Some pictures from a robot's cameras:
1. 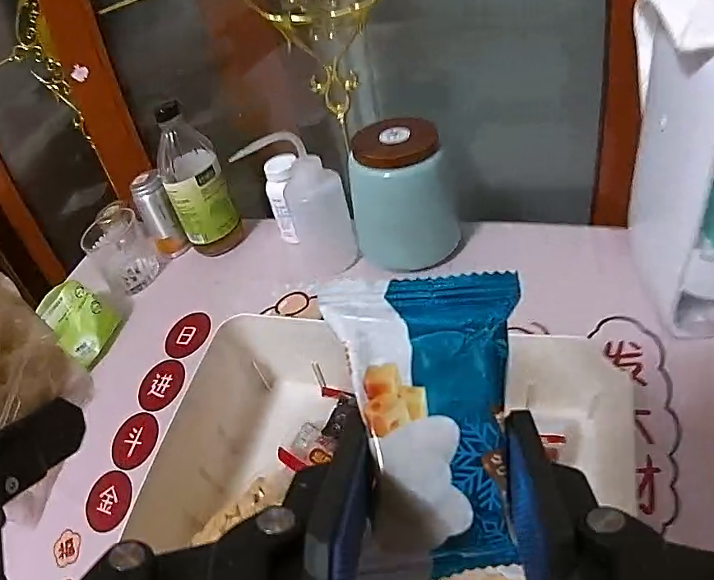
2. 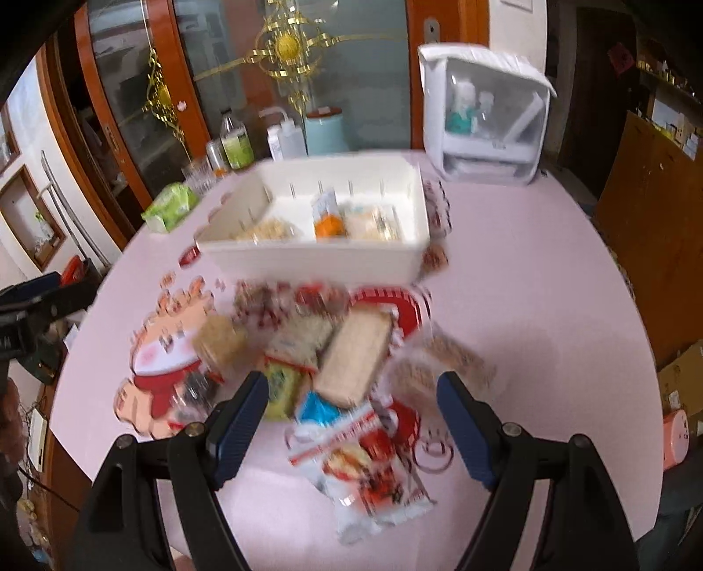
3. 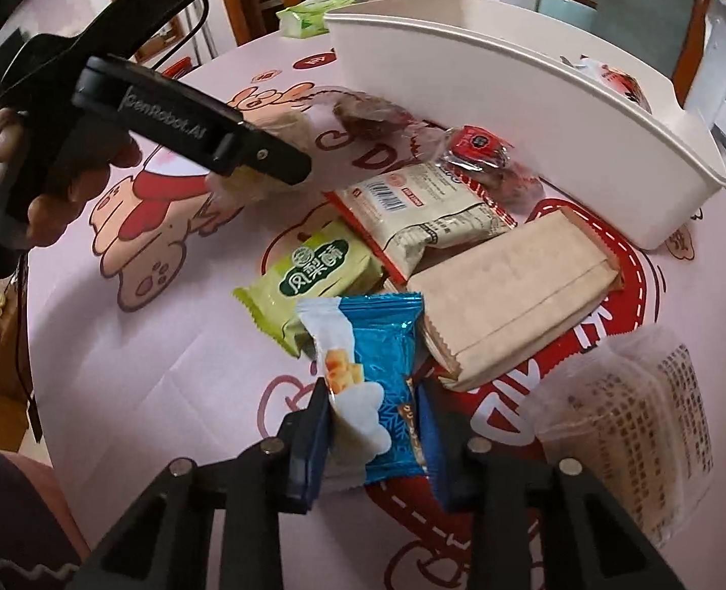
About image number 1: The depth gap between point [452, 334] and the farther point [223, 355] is 287 millimeters.
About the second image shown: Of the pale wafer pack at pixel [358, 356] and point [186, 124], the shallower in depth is the pale wafer pack at pixel [358, 356].
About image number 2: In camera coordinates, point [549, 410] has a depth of 233 millimeters.
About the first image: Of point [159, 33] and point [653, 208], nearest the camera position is point [653, 208].
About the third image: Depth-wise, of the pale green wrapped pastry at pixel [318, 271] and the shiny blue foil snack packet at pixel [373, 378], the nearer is the shiny blue foil snack packet.
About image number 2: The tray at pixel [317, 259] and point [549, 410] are 339 millimeters apart.
